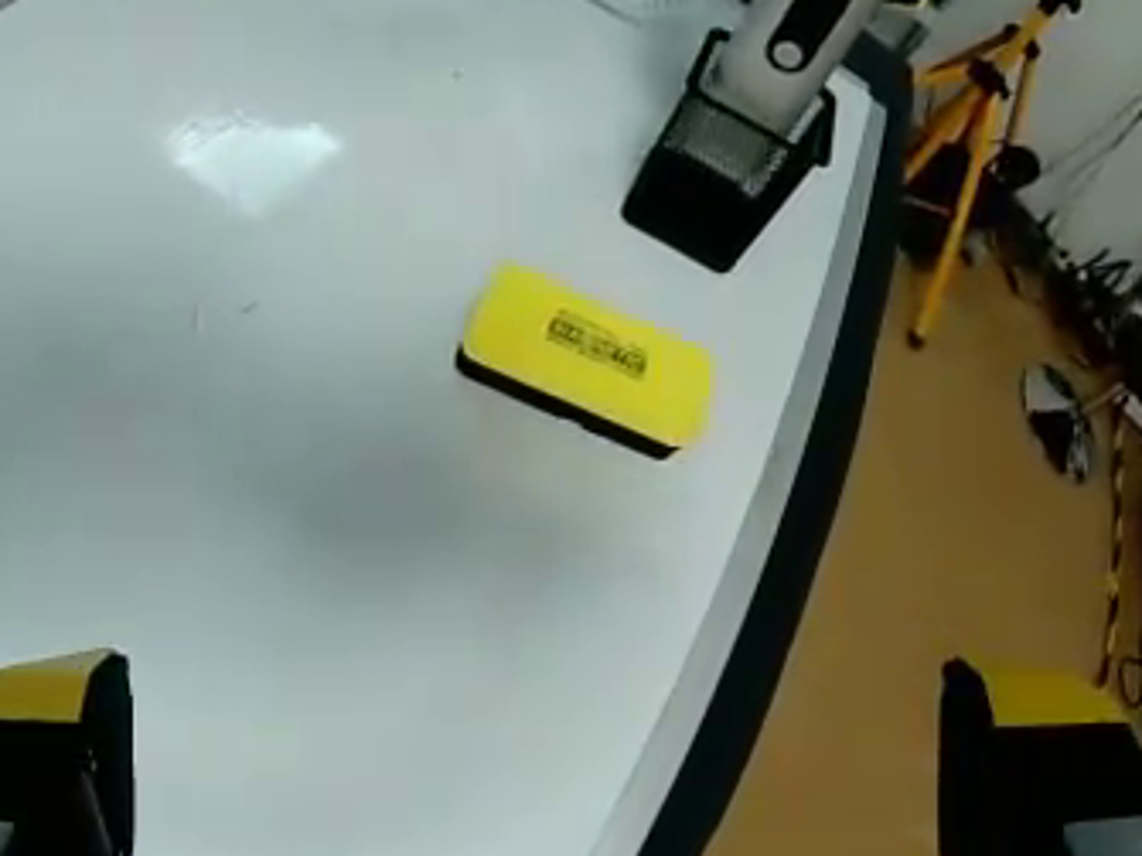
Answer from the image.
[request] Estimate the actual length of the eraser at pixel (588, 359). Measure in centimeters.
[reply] 11.3 cm
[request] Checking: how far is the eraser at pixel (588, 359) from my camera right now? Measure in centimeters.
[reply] 30.6 cm
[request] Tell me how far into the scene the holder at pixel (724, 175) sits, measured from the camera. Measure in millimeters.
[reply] 349 mm
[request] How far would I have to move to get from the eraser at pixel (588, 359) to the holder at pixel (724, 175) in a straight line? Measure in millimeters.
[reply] 126 mm
